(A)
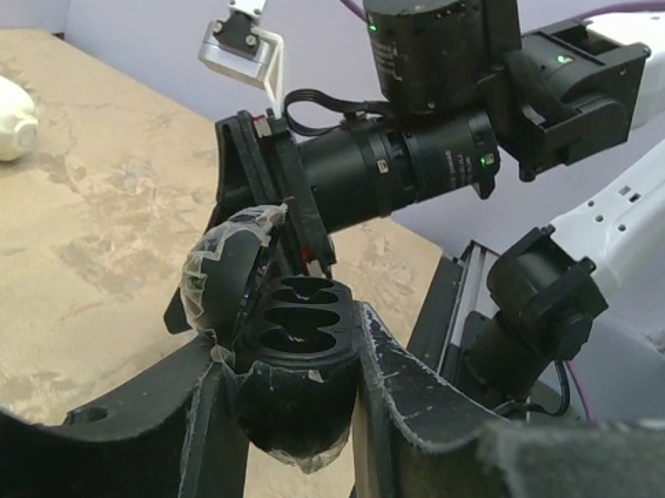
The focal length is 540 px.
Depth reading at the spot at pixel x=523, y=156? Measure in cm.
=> Around 30.1cm
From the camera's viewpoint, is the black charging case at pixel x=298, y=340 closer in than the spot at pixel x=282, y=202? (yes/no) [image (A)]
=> Yes
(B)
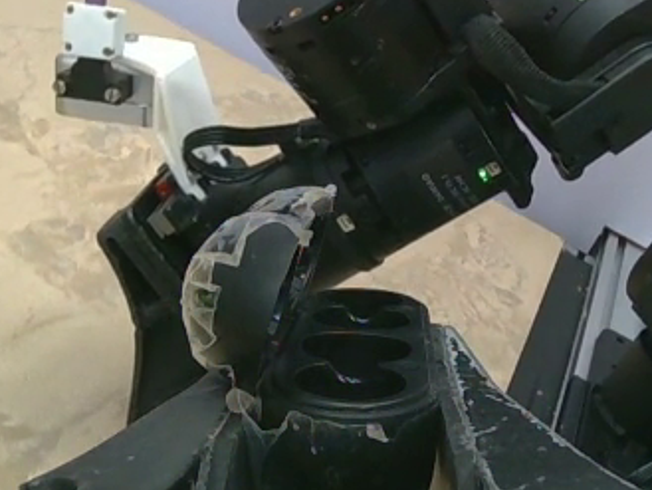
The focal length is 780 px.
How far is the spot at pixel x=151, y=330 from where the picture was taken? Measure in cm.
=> Around 30.8cm
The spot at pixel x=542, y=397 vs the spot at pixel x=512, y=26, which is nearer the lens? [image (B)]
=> The spot at pixel x=512, y=26
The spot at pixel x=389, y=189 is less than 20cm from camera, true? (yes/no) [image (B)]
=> No
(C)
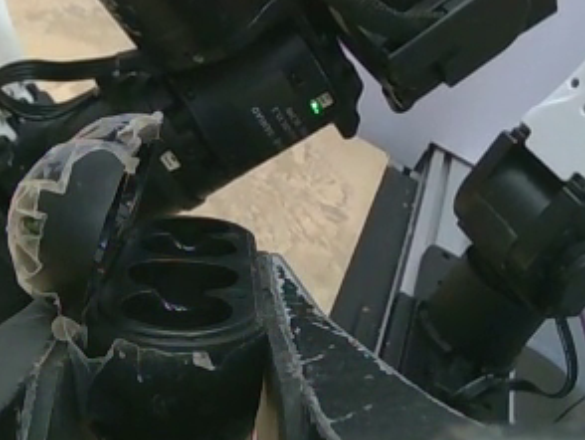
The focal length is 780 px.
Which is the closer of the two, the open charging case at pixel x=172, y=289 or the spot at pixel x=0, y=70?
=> The open charging case at pixel x=172, y=289
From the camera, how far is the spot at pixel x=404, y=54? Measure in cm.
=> Around 25.2cm
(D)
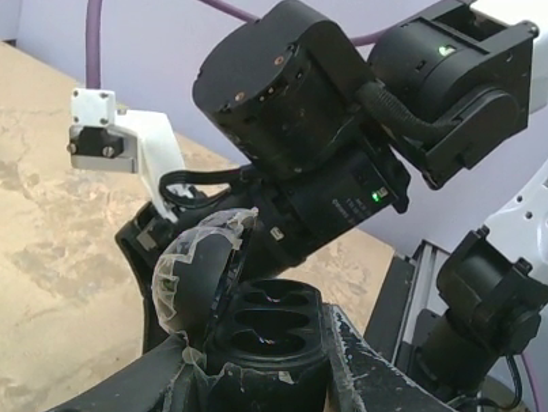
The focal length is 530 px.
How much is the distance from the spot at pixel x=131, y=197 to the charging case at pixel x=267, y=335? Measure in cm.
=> Around 50.3cm
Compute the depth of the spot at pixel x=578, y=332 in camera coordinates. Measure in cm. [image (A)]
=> Around 42.8cm
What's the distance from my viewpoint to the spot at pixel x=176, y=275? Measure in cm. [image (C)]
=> Around 11.8cm
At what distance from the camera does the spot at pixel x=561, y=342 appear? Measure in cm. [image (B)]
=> Around 56.9cm
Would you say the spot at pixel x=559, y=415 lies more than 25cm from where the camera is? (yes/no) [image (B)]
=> Yes
